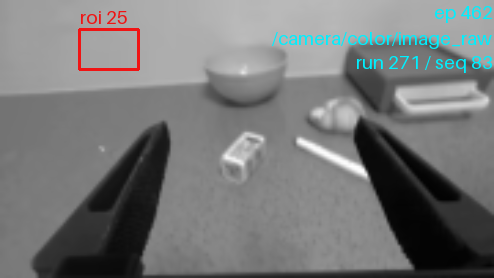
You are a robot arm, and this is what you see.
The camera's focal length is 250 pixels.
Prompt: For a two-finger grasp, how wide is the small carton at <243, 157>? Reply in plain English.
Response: Something like 5.4 centimetres.

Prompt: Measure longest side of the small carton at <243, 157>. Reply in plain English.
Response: Approximately 9.0 centimetres.

